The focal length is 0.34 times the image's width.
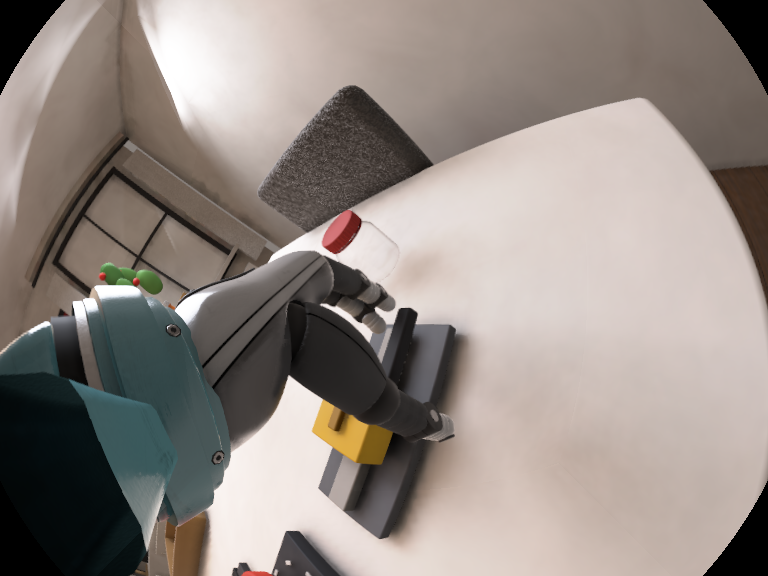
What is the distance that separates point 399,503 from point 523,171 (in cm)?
36.8

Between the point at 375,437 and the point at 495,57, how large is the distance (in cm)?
108.9

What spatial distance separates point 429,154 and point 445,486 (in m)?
1.255

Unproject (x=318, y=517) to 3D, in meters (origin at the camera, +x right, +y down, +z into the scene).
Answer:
(-0.074, 0.260, 0.205)

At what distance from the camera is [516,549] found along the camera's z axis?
0.295ft

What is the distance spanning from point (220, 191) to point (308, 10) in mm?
1826

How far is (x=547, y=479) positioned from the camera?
4.33 inches

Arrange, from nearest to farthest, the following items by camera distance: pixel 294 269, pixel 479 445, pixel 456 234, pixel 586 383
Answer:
pixel 294 269 → pixel 586 383 → pixel 479 445 → pixel 456 234

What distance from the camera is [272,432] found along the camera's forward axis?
0.356m

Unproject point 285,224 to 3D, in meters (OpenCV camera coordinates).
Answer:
(-0.873, -0.563, 2.136)

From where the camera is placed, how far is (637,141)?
150mm

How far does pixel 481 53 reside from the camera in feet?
1.965

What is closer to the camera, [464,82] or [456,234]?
[456,234]

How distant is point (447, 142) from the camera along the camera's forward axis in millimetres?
1019

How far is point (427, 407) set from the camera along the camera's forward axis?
117 mm

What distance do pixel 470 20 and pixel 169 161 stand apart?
8.511 feet

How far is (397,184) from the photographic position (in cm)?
49.2

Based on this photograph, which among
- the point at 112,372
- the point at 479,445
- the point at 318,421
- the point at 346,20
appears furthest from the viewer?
the point at 346,20

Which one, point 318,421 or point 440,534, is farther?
point 318,421

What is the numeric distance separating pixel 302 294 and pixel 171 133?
238.8cm

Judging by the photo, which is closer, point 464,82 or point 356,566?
point 356,566

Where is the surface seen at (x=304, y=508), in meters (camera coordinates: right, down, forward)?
(-0.097, 0.269, 0.225)

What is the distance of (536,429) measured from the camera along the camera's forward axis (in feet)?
0.445
